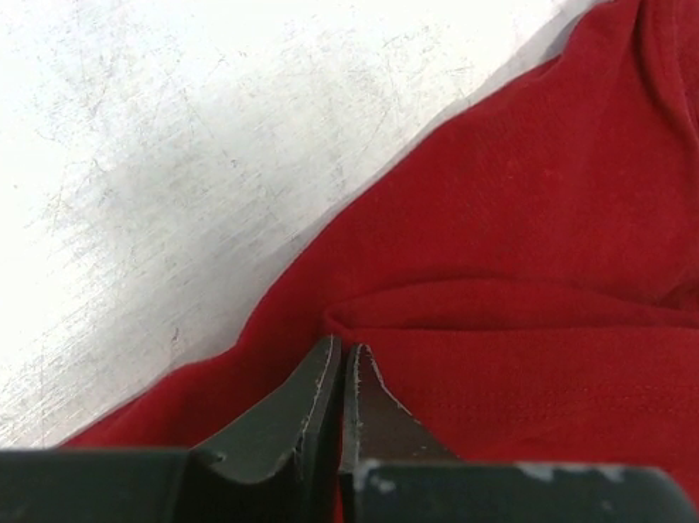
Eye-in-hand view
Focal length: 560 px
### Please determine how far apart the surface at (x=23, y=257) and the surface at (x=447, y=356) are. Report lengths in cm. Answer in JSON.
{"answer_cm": 11.4}

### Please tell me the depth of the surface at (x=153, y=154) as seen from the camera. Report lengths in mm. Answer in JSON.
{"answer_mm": 149}

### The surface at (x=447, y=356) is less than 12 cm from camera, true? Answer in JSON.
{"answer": false}

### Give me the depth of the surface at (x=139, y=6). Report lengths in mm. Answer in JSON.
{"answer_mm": 146}

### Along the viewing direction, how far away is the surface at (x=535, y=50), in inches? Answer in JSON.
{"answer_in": 7.6}

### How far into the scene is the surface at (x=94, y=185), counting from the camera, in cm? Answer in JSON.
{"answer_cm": 14.4}

